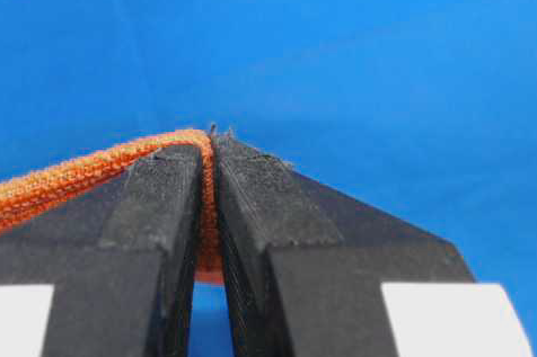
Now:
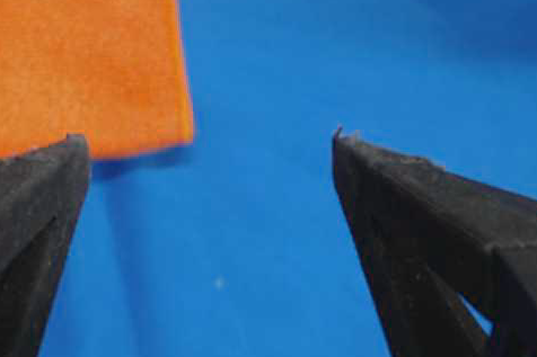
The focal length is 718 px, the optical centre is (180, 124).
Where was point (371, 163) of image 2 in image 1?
on the gripper
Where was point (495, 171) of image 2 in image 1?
out of view
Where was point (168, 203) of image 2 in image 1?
out of view
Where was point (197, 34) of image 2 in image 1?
out of view
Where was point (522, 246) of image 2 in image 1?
on the gripper
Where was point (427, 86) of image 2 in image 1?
out of view
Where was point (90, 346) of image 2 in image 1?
out of view
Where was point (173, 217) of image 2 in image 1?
out of view
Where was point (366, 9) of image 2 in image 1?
out of view
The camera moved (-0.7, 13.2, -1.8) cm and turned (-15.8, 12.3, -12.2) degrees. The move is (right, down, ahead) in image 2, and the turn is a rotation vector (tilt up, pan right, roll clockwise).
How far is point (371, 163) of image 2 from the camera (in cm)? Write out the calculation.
Match in image 1: it moves with the camera, so can't triangulate
Depth by eye ~ 12.9 cm
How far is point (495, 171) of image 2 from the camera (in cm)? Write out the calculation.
Match in image 1: out of view, so can't triangulate
Depth by eye ~ 30.1 cm
